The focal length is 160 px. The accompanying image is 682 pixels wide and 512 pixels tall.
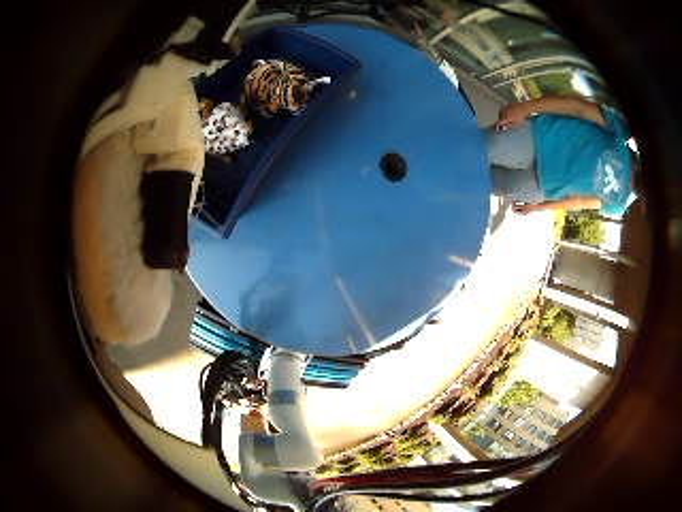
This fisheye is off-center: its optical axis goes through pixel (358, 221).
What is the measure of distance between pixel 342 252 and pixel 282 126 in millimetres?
297

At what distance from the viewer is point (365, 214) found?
360mm

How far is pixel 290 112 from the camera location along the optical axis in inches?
10.40

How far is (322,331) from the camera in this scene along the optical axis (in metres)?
0.38

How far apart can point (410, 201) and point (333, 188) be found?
0.662ft

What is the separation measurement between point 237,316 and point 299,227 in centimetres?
25.9

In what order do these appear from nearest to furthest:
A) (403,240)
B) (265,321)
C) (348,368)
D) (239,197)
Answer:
(239,197)
(265,321)
(403,240)
(348,368)

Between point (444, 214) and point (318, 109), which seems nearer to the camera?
point (318, 109)

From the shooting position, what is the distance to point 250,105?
0.746 ft

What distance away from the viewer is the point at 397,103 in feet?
1.13

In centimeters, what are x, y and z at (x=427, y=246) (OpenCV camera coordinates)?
(21.2, 2.5, 44.4)

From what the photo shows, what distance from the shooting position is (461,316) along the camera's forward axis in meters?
2.08

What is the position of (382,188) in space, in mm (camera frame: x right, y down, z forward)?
(65, -115, 365)

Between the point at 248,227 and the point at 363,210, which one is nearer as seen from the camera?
the point at 248,227

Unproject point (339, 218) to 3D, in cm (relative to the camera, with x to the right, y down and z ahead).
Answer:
(-3.2, -4.1, 34.2)

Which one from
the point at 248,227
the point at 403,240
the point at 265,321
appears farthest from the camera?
the point at 403,240

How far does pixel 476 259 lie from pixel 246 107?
0.86 meters

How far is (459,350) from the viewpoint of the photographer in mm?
2401

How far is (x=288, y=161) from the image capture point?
28.6 cm

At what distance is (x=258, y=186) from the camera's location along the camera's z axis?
274 mm

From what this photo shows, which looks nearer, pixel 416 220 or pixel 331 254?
pixel 331 254

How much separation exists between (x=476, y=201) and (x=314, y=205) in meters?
0.58

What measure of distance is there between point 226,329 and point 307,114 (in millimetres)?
545
